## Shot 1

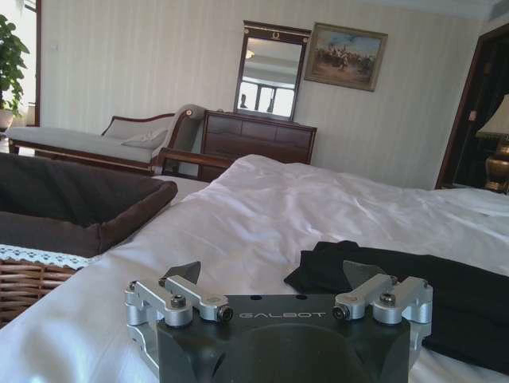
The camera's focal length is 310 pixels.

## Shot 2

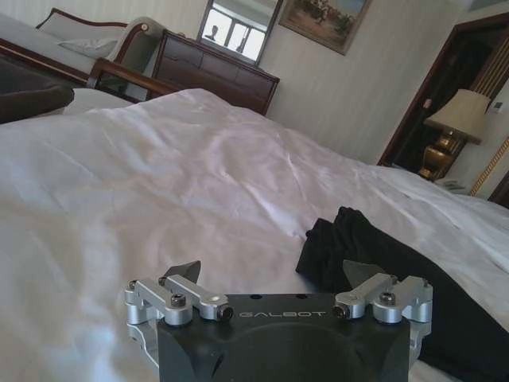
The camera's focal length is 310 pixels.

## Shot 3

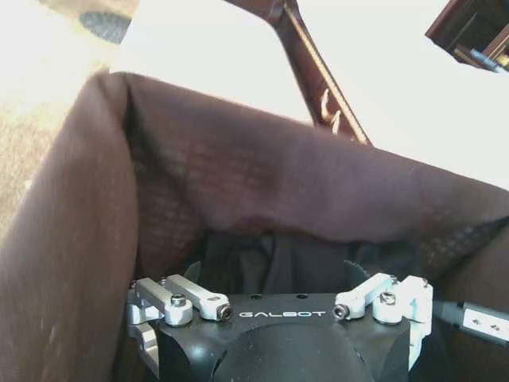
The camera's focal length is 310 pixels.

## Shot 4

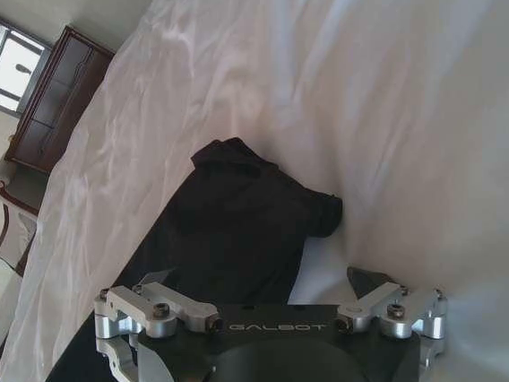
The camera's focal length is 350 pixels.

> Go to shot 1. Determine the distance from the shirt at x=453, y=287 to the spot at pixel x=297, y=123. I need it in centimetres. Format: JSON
{"estimate_cm": 295}
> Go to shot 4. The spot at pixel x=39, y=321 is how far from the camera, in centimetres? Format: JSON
{"estimate_cm": 63}
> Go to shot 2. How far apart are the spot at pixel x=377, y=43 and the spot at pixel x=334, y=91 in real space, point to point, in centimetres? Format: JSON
{"estimate_cm": 64}
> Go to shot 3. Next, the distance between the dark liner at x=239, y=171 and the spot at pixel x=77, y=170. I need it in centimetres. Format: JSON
{"estimate_cm": 12}
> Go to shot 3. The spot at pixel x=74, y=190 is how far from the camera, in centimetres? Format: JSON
{"estimate_cm": 12}
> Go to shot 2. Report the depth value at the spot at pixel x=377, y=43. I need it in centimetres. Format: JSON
{"estimate_cm": 331}
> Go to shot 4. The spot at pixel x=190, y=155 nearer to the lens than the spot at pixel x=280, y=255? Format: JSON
{"estimate": false}
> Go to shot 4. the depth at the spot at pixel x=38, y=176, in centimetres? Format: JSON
{"estimate_cm": 298}
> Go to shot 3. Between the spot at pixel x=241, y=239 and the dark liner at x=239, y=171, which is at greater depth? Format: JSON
{"estimate": "spot at pixel x=241, y=239"}
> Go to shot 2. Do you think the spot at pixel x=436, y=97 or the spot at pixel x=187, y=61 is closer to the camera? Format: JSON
{"estimate": "spot at pixel x=187, y=61"}
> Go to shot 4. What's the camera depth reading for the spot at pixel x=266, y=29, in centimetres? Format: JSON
{"estimate_cm": 36}
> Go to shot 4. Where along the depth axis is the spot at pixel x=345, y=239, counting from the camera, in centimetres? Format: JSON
{"estimate_cm": 20}
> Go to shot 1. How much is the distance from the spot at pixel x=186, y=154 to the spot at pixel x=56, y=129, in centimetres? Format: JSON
{"estimate_cm": 249}
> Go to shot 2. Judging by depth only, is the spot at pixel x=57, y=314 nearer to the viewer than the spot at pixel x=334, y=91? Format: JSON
{"estimate": true}
